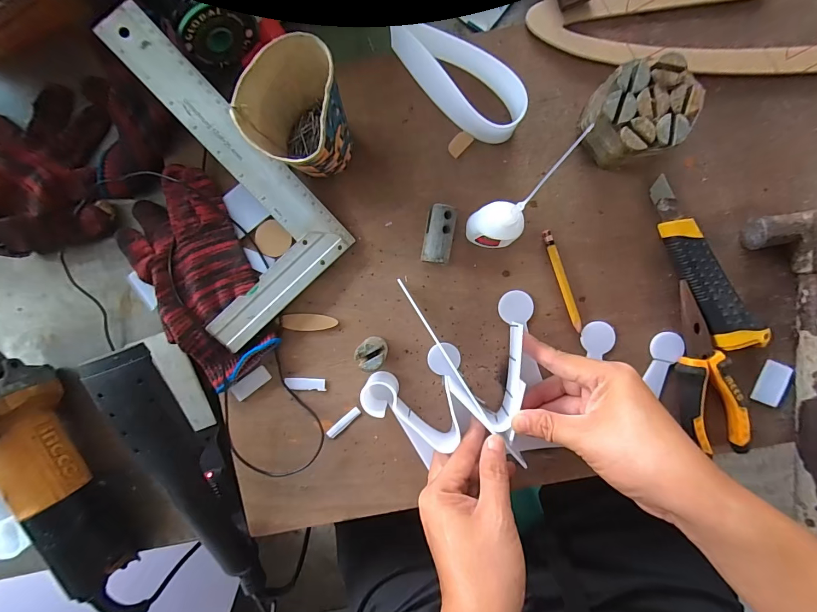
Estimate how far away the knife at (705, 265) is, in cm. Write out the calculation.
Edges: (651, 185), (762, 346)
Physical size across the view ≈ 17.3 cm
Apparent size = √((762 − 651)² + (346 − 185)²) = 196 px
Focal length ≈ 370 px
Distance = focal length × physical size / apparent size = 370 × 17.3 / 196 = 32.7 cm
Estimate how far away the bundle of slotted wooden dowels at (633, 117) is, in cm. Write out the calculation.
Edges: (579, 128), (702, 86)
Physical size across the view ≈ 10.7 cm
Apparent size = √((702 − 579)² + (128 − 86)²) = 130 px
Distance = focal length × physical size / apparent size = 370 × 10.7 / 130 = 30.5 cm
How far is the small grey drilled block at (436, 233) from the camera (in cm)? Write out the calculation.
Edges: (445, 204), (434, 263)
Physical size across the view ≈ 5.4 cm
Apparent size = √((445 − 434)² + (263 − 204)²) = 60 px
Distance = focal length × physical size / apparent size = 370 × 5.4 / 60 = 33.3 cm
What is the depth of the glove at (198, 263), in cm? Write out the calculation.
Edges: (160, 174), (257, 358)
Physical size across the view ≈ 19.1 cm
Apparent size = √((257 − 160)² + (358 − 174)²) = 208 px
Distance = focal length × physical size / apparent size = 370 × 19.1 / 208 = 34.0 cm
